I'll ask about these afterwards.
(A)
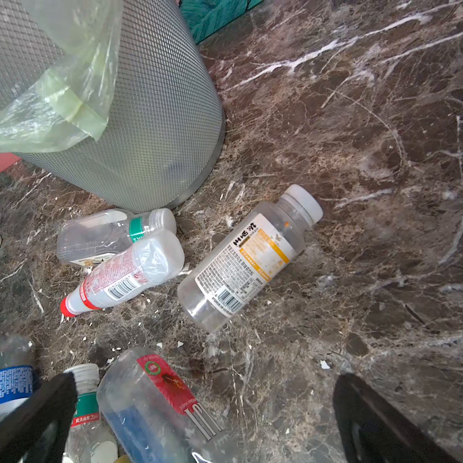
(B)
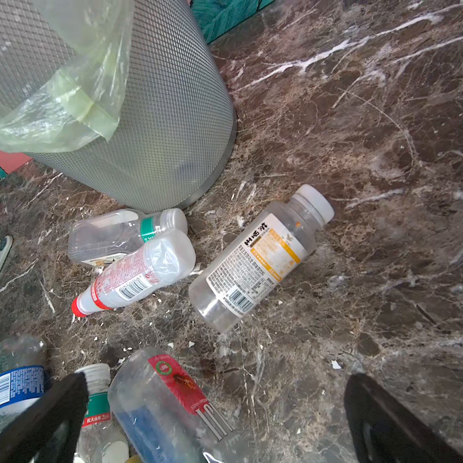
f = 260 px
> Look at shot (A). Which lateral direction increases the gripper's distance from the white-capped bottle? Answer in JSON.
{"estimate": "right"}
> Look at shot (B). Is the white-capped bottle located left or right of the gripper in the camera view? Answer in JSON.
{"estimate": "left"}
